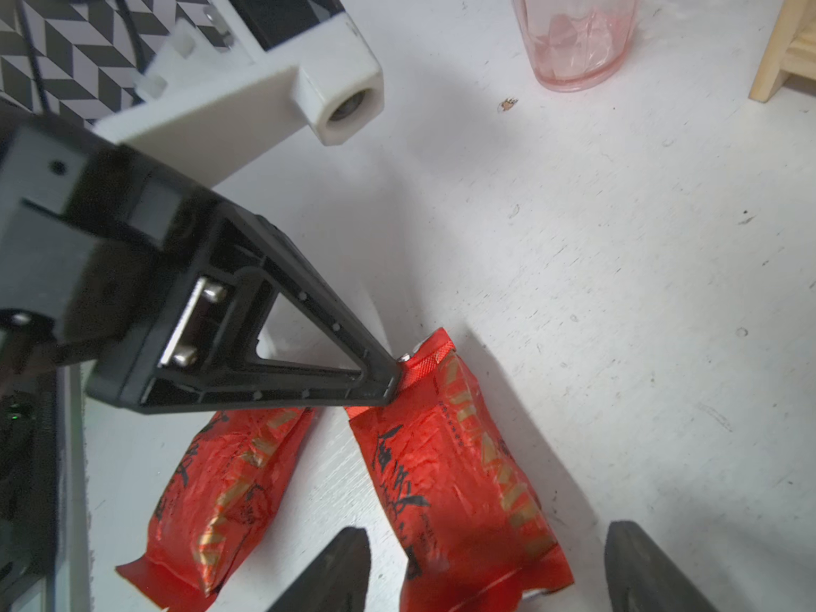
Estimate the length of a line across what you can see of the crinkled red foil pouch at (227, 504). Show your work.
Actual span ≈ 4.6 cm
Edges: (174, 473), (266, 528)
Span in the image = sqrt((266 - 174)^2 + (528 - 473)^2) = 107 px
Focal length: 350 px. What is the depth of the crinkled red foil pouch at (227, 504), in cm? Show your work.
Distance = focal length * actual span / span in the image = 350 * 4.6 / 107 = 15.0 cm
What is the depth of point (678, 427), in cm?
12.6
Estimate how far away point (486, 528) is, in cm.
11.3
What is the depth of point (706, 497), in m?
0.12
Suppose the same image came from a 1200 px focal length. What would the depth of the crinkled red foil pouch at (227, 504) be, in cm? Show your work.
Distance = focal length * actual span / span in the image = 1200 * 4.6 / 107 = 51.6 cm
